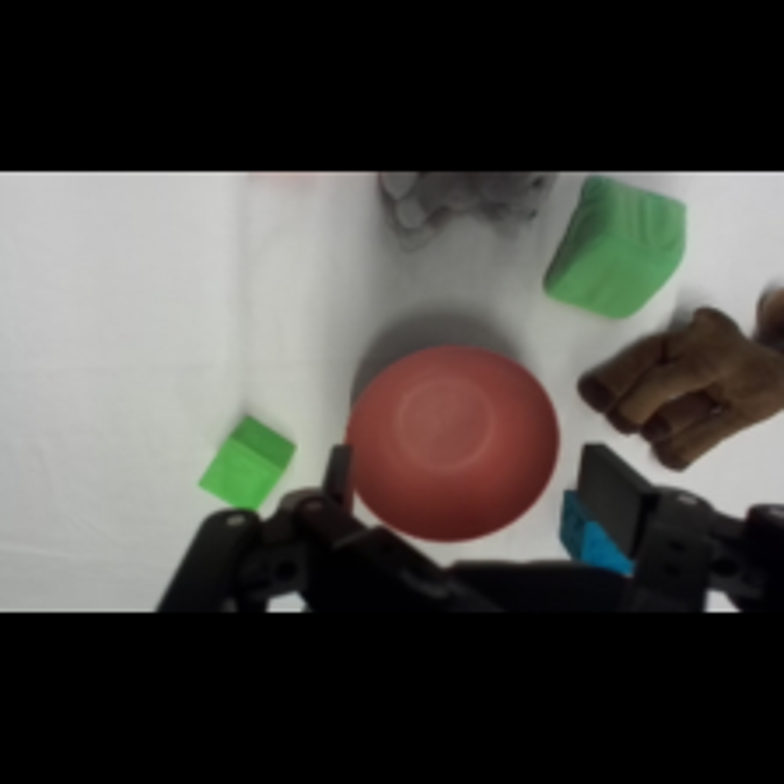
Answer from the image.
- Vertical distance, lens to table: 38 cm
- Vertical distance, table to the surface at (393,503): 4 cm
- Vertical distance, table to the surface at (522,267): 0 cm
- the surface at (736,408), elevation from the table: 4 cm
